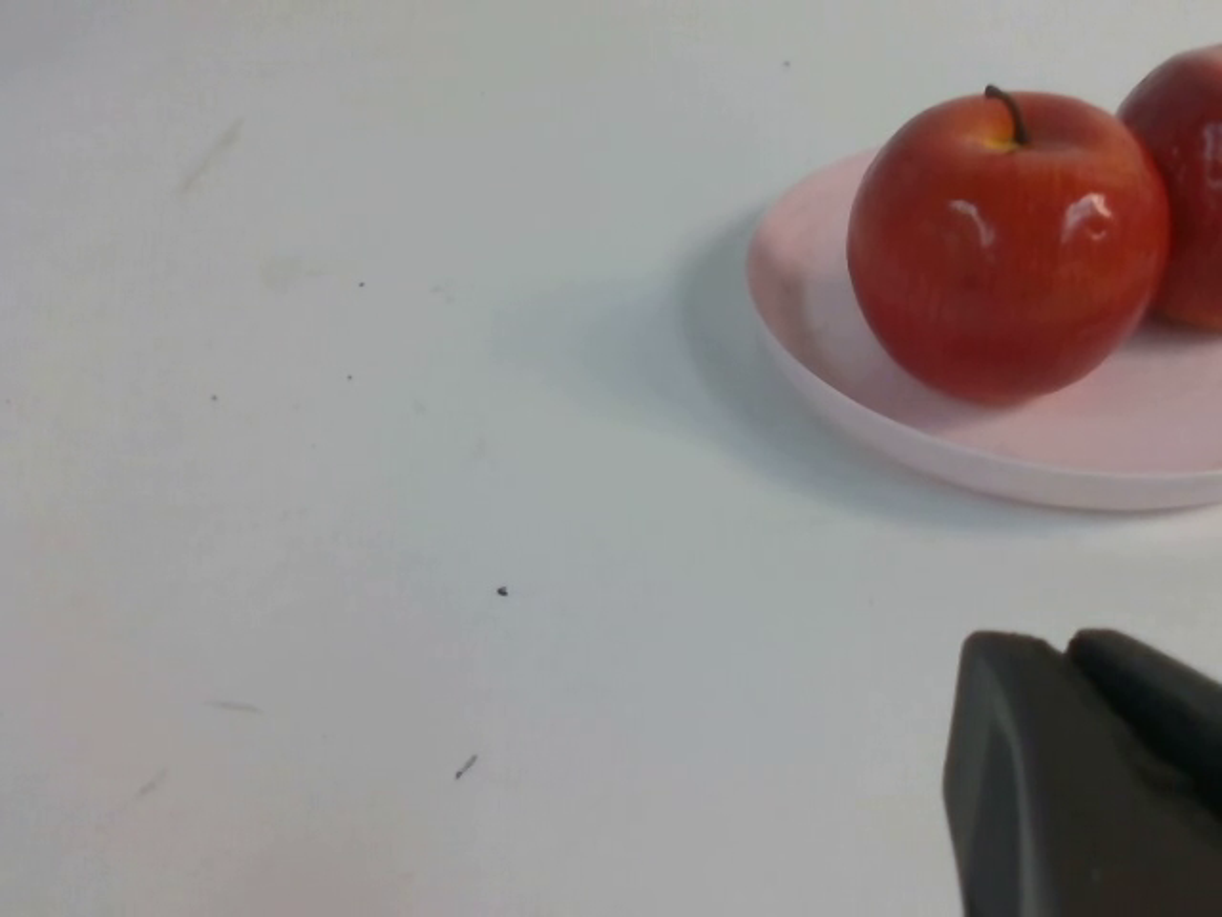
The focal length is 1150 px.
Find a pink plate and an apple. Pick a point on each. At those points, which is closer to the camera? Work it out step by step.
Pink plate: at (1131, 438), depth ~ 31.8 cm
Apple: at (1012, 220), depth ~ 28.2 cm
Comparison: 28.2 < 31.8
Closer: apple
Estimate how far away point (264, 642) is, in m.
0.28
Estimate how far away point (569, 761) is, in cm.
24.9
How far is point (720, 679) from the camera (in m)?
0.26
